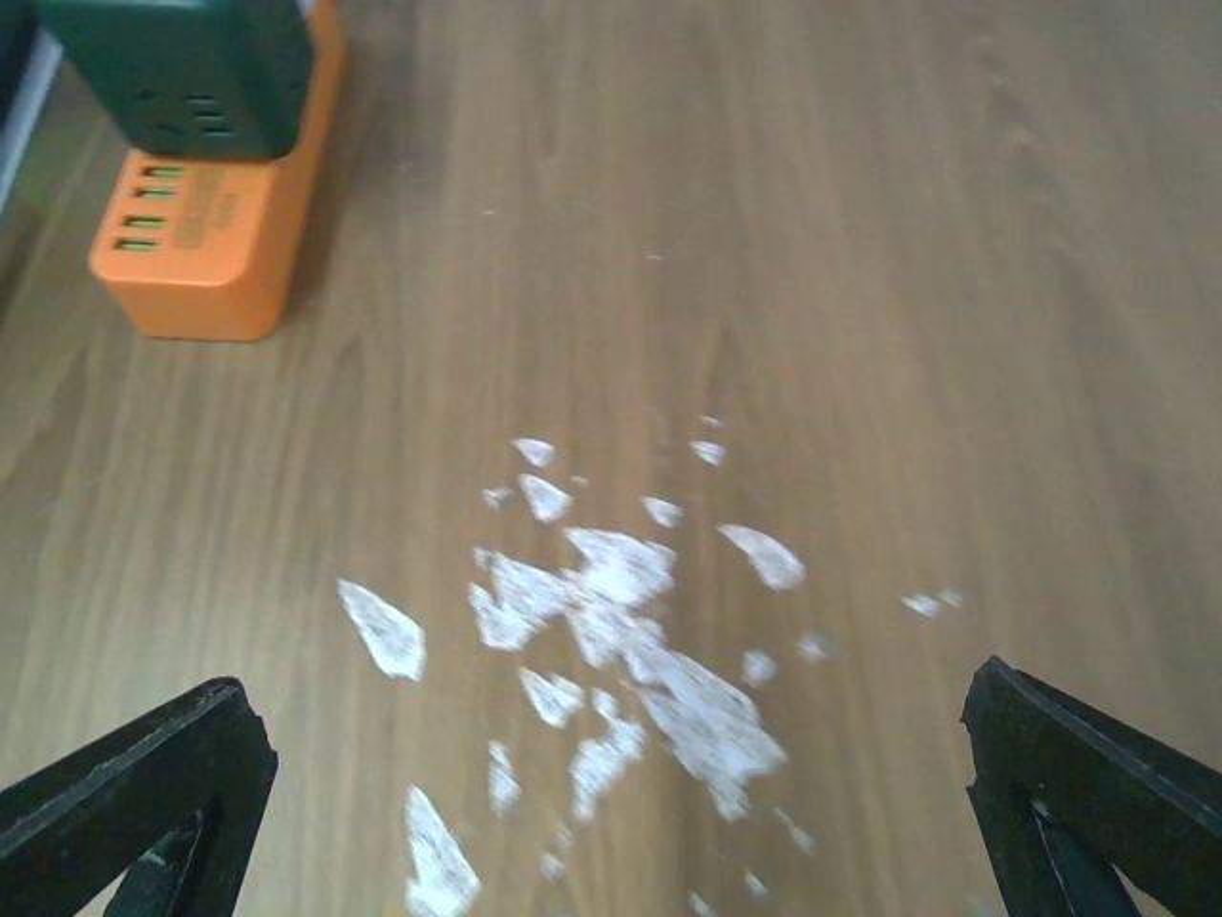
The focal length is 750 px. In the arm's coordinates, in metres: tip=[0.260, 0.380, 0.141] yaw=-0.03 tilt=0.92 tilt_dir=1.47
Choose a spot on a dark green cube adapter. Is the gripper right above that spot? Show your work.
Dark green cube adapter: pixel (197, 77)
Where the gripper would land: (579, 776)
Gap right in the image ~ -0.119 m
Gap up in the image ~ 0.189 m
Image right, in the arm's axes = (cos(yaw), sin(yaw)) = (cos(-0.03), sin(-0.03)) = (1.000, -0.030)
Image up, in the arm's axes = (-sin(yaw), cos(yaw)) = (0.030, 1.000)
Move = gap right * image right + gap up * image up = -0.119 * (1.000, -0.030) + 0.189 * (0.030, 1.000) = (-0.113, 0.193) m
New position = tip + move = (0.260, 0.380) + (-0.113, 0.193) = (0.147, 0.573) m
Distance to move = sqrt((-0.113)**2 + 0.193**2) = 0.224 m
Lined up (within 0.02 m)? 0.224 >= 0.02, so no
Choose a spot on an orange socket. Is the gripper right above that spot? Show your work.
Orange socket: pixel (197, 239)
Where the gripper would land: (579, 776)
Gap right in the image ~ -0.126 m
Gap up in the image ~ 0.158 m
Image right, in the arm's axes = (cos(yaw), sin(yaw)) = (cos(-0.03), sin(-0.03)) = (1.000, -0.030)
Image up, in the arm's axes = (-sin(yaw), cos(yaw)) = (0.030, 1.000)
Move = gap right * image right + gap up * image up = -0.126 * (1.000, -0.030) + 0.158 * (0.030, 1.000) = (-0.121, 0.162) m
New position = tip + move = (0.260, 0.380) + (-0.121, 0.162) = (0.139, 0.542) m
Distance to move = sqrt((-0.121)**2 + 0.162**2) = 0.202 m
Lined up (within 0.02 m)? 0.202 >= 0.02, so no
